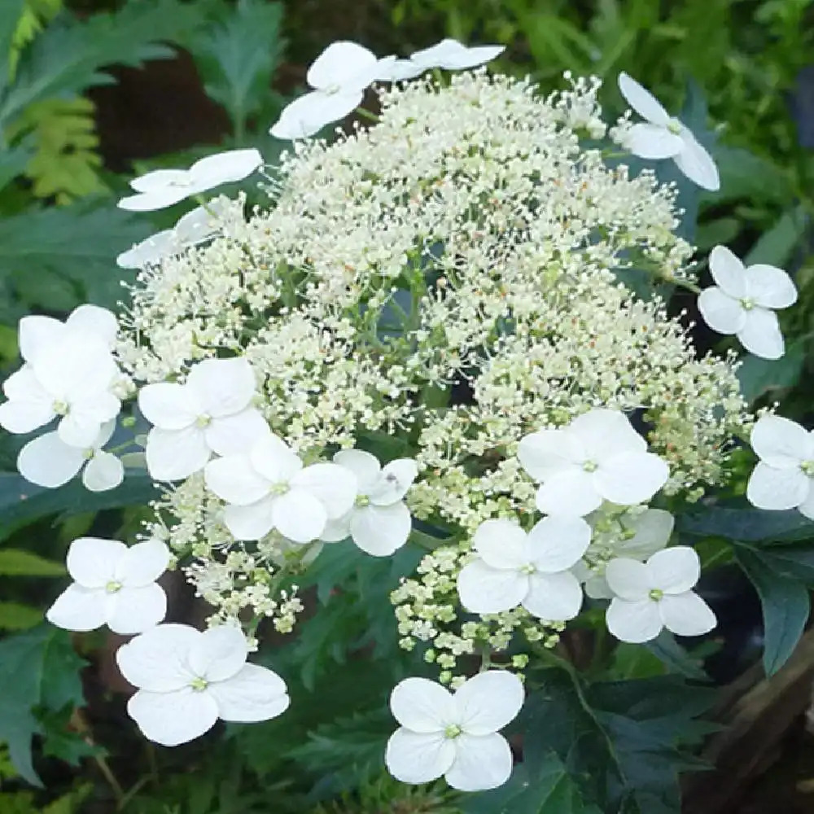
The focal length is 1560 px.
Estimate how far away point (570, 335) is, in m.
0.390
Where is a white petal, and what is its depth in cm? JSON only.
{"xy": [172, 715], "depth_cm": 36.4}
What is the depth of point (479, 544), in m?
0.362
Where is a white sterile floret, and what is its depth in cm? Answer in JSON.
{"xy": [195, 681], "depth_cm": 36.6}
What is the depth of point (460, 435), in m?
0.386
